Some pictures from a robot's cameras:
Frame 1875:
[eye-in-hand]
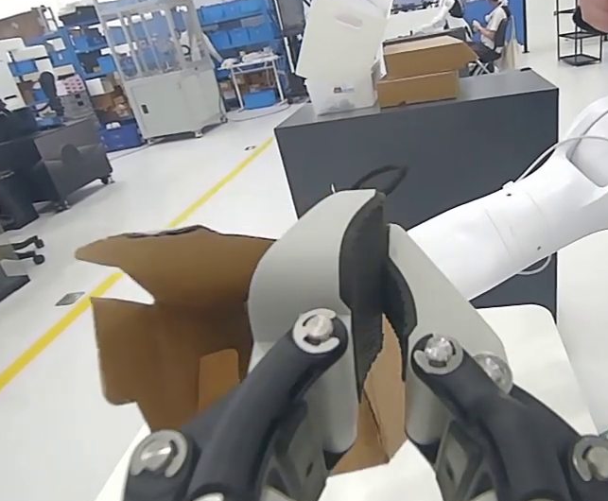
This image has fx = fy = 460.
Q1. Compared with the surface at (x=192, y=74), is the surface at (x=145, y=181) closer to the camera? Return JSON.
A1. {"estimate": true}

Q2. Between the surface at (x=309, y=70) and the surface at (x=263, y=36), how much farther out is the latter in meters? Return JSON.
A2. {"estimate_m": 5.73}

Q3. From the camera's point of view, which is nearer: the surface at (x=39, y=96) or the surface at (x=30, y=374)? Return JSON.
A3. {"estimate": "surface at (x=30, y=374)"}

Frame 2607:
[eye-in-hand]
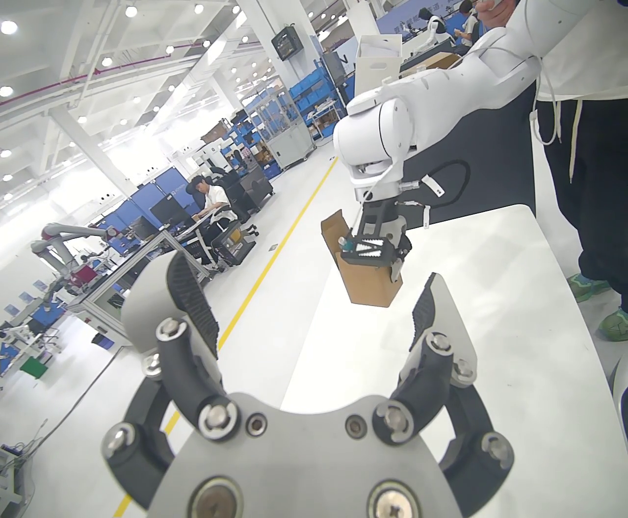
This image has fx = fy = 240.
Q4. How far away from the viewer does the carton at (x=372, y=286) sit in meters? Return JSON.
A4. {"estimate_m": 0.43}

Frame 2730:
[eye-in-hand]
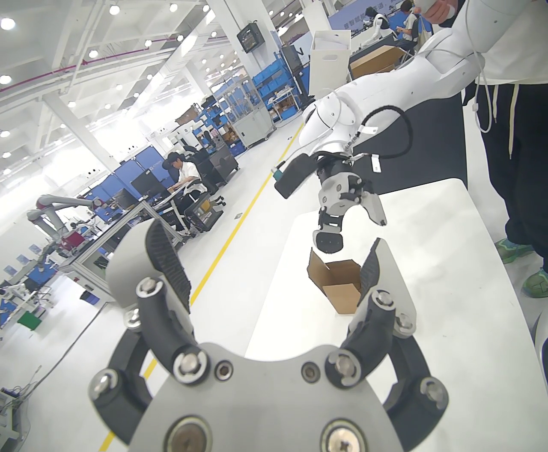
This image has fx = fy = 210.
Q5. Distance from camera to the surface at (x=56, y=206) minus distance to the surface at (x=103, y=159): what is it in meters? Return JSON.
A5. {"estimate_m": -3.14}

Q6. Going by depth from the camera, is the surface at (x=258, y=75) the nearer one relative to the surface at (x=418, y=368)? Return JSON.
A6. {"estimate": false}

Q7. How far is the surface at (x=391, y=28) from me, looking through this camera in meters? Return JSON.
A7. {"estimate_m": 3.94}

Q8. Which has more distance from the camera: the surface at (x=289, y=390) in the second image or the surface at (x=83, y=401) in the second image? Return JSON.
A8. {"estimate": "surface at (x=83, y=401) in the second image"}

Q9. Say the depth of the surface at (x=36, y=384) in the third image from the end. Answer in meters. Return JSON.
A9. {"estimate_m": 2.03}

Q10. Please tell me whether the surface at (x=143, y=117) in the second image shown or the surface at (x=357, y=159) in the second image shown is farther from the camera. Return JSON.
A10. {"estimate": "surface at (x=143, y=117) in the second image shown"}

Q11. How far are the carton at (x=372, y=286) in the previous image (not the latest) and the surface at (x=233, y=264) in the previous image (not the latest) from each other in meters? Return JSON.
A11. {"estimate_m": 3.04}

